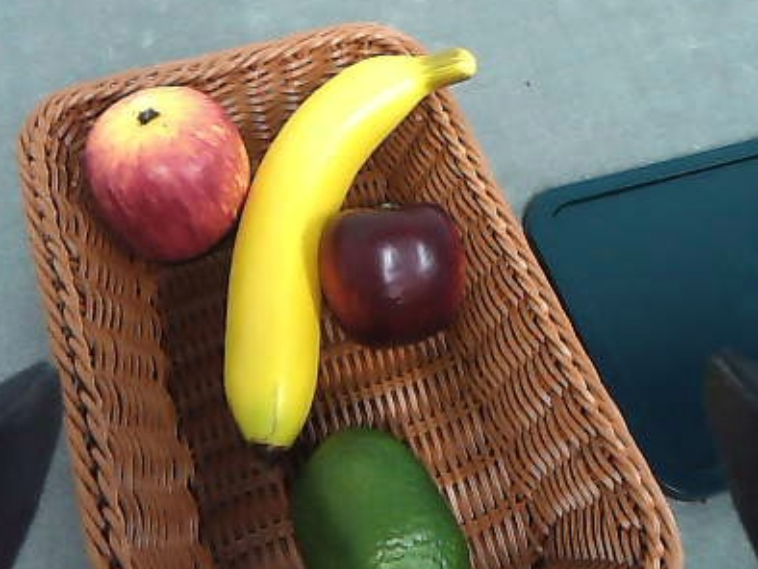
Operator: If the arm picks up the avocado and sets it down on the red apple, is its sideways motion in the image leftward?
Robot: yes
Operator: Should someone behind the camera, looking the same way, grab the red apple with their right or left hand to avoid reaching across their body?
Robot: left
Operator: Treating the image as a 2D array with row 0 at the bottom, is the banana in a higher-numbered row than the avocado?
Robot: yes
Operator: To slip past the wicker basket at (x=62, y=287) without contact, should the gripper travel along the right or left part of the frame?
Robot: right
